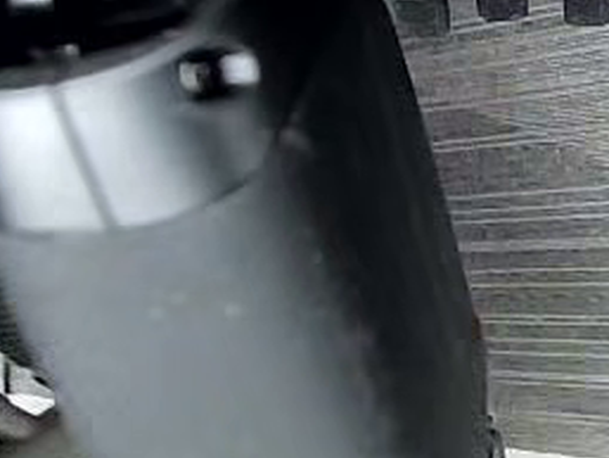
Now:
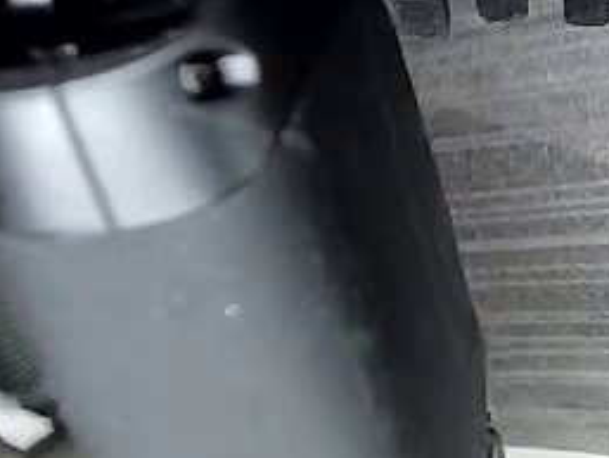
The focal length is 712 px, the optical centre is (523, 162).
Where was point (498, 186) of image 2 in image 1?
[509, 187]
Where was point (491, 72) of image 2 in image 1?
[496, 73]
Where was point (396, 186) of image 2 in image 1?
on the gripper
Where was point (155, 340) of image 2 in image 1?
on the gripper
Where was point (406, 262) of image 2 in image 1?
on the gripper
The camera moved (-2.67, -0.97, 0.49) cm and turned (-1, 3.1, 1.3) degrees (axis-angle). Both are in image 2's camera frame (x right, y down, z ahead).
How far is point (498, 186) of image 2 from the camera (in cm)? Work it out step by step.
Match in image 1: (509, 187)
Lens distortion: small
Corrected for the turn = (509, 187) rotated by (1, -3.1, -1.3) degrees = (471, 175)
Shift in x = 471 - 498 = -27 px
Pixels from centre = 471 - 523 = -52 px
Depth = (focal length * move right - pixels from centre * move ahead) / shift = (712 * (-2.67) - (-52) * 0.49) / (-27) = (-1901.04 - (-25.48)) / (-27) = -1875.56 / (-27) = 69.5 cm
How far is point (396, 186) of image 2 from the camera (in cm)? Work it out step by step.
Match in image 1: it moves with the camera, so can't triangulate
Depth by eye ~ 6.1 cm
